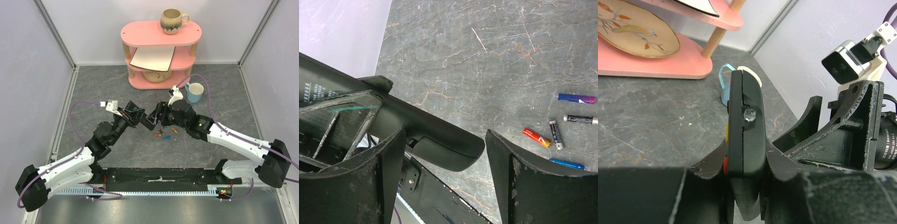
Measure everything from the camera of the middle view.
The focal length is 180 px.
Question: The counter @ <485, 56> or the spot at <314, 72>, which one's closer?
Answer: The spot at <314, 72>.

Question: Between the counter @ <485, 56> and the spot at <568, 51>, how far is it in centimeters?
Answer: 13.6 cm.

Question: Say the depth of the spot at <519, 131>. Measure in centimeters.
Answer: 30.5 cm.

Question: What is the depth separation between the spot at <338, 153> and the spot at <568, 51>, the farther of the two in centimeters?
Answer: 10.8 cm.

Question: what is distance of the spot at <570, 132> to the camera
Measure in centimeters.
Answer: 26.0 cm.

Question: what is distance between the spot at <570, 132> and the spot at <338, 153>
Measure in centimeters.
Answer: 29.0 cm.

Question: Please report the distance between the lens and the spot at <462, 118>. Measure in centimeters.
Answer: 38.1 cm.

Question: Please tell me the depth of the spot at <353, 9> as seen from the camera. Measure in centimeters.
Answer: 56.0 cm.

